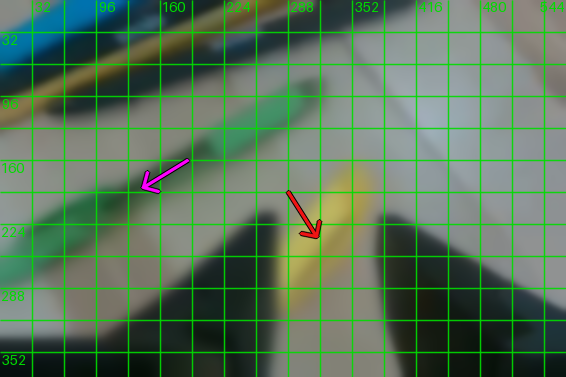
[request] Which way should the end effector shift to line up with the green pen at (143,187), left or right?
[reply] left
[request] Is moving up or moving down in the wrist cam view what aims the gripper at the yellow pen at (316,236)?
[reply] down
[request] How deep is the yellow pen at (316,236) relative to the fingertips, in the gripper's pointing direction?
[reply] roughly 0.044 m
